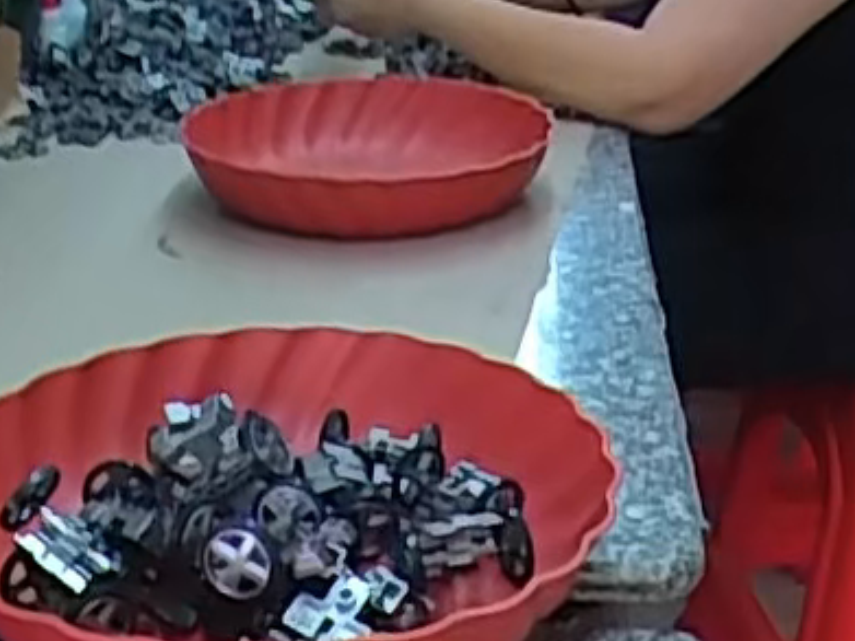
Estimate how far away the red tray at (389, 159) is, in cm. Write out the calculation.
Edge pixels: (185, 152), (547, 152)
True size: about 23.9 cm
Apparent size = 547 - 185 = 362 px
Focal length: about 1410 px
Depth = focal length * true size / apparent size = 1410 * 23.9 / 362 = 93.1 cm
